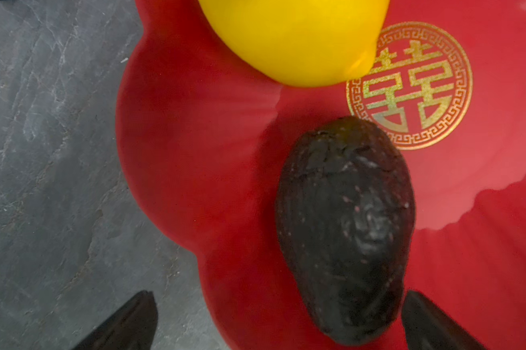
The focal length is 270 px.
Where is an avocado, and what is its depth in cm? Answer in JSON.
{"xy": [345, 207], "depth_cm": 9.0}
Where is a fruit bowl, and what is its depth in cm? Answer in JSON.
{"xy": [513, 88], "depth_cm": 12.8}
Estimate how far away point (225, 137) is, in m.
0.134
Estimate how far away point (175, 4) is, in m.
0.117
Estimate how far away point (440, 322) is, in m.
0.076
